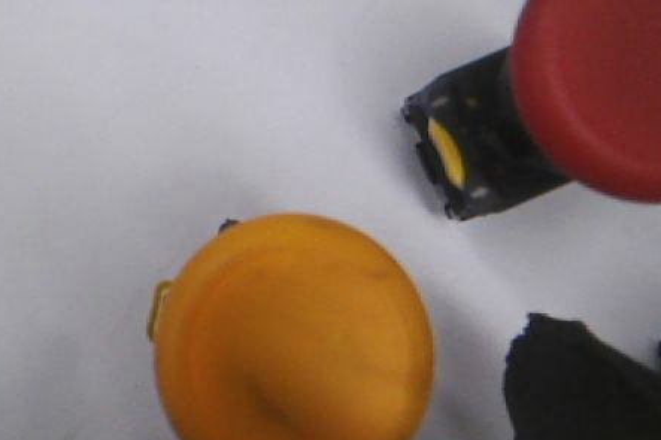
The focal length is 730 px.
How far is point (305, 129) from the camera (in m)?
0.176
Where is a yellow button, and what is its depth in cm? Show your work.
Position in the image: (294, 334)
Edge pixels: (155, 357), (431, 357)
Span in the image = 431 - 155 = 276 px
Physical span ≈ 3.8 cm
Depth = focal length · physical span / span in the image = 730 · 3.8 / 276 = 10.1 cm
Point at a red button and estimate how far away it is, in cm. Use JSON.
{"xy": [616, 45], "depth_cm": 10.1}
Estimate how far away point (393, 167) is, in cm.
17.5
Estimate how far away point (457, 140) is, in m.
0.137
